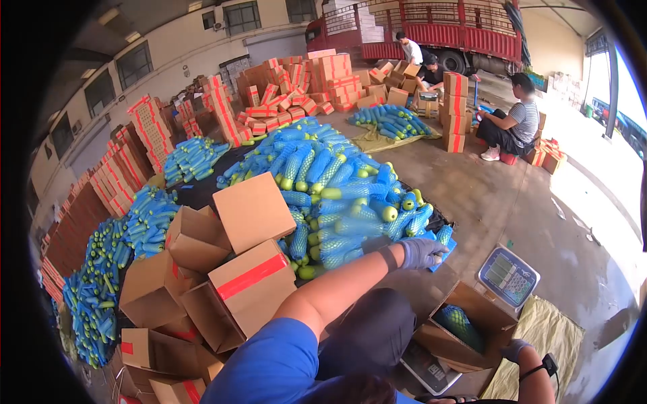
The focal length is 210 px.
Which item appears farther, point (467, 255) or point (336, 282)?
point (467, 255)

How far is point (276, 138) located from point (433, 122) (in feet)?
6.288

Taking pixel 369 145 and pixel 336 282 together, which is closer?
pixel 336 282

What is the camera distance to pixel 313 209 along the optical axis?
1.019m

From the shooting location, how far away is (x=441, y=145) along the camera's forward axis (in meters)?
1.737

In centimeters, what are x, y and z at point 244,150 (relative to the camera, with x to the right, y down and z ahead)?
(-121.7, -69.5, 231.7)

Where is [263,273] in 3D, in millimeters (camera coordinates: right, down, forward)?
(-260, 225, 625)

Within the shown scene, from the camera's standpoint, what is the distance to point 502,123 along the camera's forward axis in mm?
1208

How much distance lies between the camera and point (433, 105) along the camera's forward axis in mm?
2090

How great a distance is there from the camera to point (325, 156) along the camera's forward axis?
3.535 feet

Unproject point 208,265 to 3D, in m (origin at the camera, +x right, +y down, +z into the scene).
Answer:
(-0.572, 0.253, 0.724)

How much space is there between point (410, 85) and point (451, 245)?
95.44 inches

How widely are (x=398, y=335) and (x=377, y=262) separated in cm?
19.3

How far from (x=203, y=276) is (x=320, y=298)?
0.724 metres

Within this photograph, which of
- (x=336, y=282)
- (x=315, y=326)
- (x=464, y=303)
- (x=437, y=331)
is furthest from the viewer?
(x=464, y=303)

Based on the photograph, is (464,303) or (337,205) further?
(337,205)

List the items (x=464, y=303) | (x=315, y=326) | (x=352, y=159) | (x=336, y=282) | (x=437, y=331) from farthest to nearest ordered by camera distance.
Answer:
(x=352, y=159)
(x=464, y=303)
(x=437, y=331)
(x=336, y=282)
(x=315, y=326)

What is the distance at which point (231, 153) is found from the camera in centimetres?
223.7

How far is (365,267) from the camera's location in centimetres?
40.8

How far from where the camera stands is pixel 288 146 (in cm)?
115.2

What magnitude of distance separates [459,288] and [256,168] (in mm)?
1304

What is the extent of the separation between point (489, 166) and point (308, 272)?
1635 millimetres

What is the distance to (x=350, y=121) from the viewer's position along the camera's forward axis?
2.227 metres
